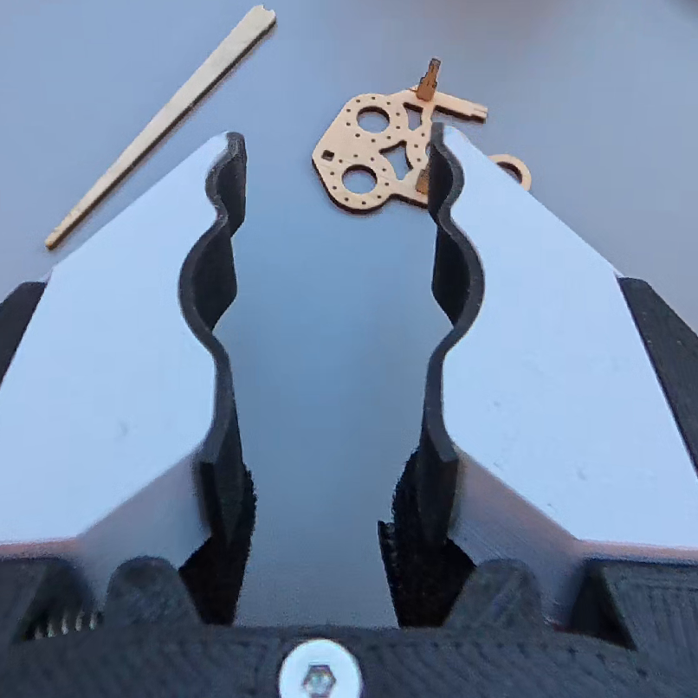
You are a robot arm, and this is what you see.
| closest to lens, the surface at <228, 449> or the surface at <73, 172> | surface at <228, 449> |
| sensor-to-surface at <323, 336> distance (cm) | 18.5 |
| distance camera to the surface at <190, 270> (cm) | 9.5 |
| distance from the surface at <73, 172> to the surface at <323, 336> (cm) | 8.6 |
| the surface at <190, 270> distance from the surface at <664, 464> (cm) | 6.2 |
